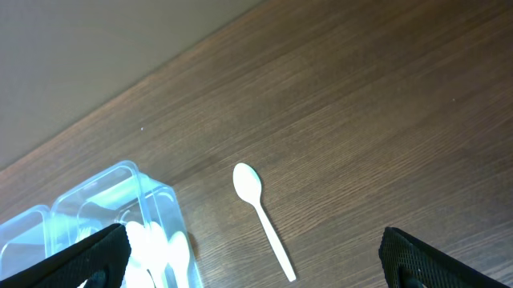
end effector to the white spoon seen at column 179, row 257 axial:
7 inches
TCP lateral offset to the white spoon seen at column 179, row 257:
4 inches to the left
Vertical end effector aim correction toward the white spoon seen at column 179, row 257 (wrist cam):
down
